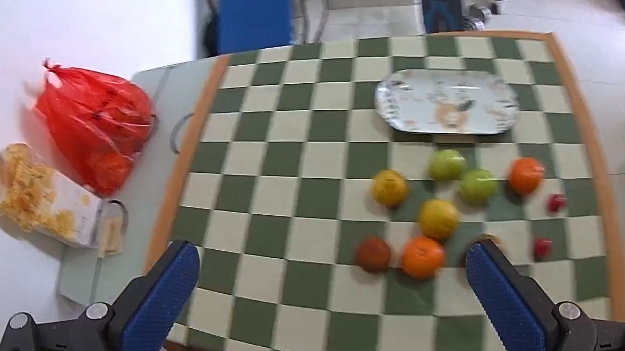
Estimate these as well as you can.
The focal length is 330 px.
### If the camera can't move and both are equally far away, which of the oval flower-patterned plate at 418,101 or the dark reddish fruit at 371,254 would need a more telephoto setting to fill the picture?
the dark reddish fruit

### Which side of the bright orange at 421,259 would you tap to send it toward the middle of the picture, right or left?
right

### If someone claimed the bright orange at 421,259 is larger than the oval flower-patterned plate at 418,101, would they be in error?
yes

### Turn this picture through a half turn: is the bright orange at 421,259 then on the left or right of it?
left

